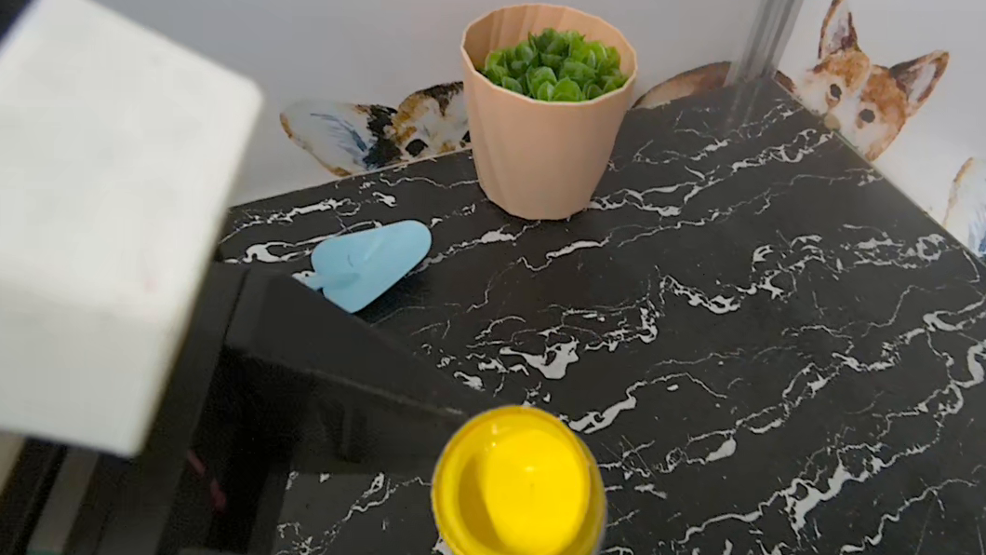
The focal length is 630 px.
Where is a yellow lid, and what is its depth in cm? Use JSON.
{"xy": [518, 484], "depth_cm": 11.5}
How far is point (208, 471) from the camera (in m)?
0.12
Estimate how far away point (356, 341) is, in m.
0.14
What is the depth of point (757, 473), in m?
0.41
